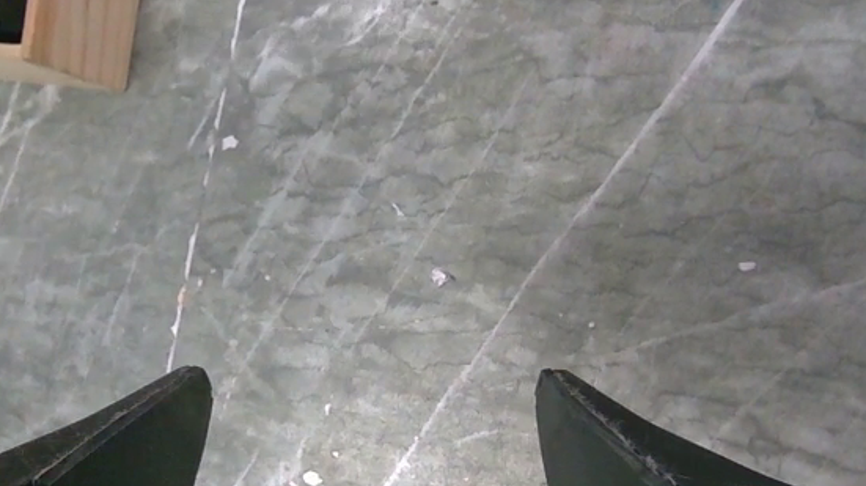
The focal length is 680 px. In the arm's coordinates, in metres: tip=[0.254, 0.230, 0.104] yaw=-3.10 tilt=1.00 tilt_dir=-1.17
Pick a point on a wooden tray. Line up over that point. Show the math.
Wooden tray: pixel (73, 51)
Where the gripper would land: (512, 363)
Gap right in the image ≈ -0.182 m
Gap up in the image ≈ 0.129 m
Image right, in the arm's axes = (cos(yaw), sin(yaw)) = (cos(-3.10), sin(-3.10)) = (-0.999, -0.042)
Image up, in the arm's axes = (-sin(yaw), cos(yaw)) = (0.042, -0.999)
Move = gap right × image right + gap up × image up = -0.182 × (-0.999, -0.042) + 0.129 × (0.042, -0.999) = (0.187, -0.121) m
New position = tip + move = (0.254, 0.230) + (0.187, -0.121) = (0.441, 0.109) m
Distance to move = √(0.187² + (-0.121)²) = 0.223 m
Lined up to begin with (within 0.02 m)? 0.223 ≥ 0.02, so no
